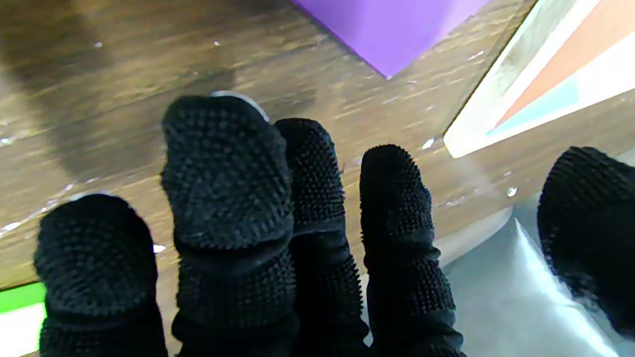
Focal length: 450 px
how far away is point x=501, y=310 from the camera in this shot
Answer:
about 18.8in
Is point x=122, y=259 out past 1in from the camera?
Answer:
yes
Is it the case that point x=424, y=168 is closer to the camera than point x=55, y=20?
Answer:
no
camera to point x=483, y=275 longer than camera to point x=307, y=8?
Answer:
yes
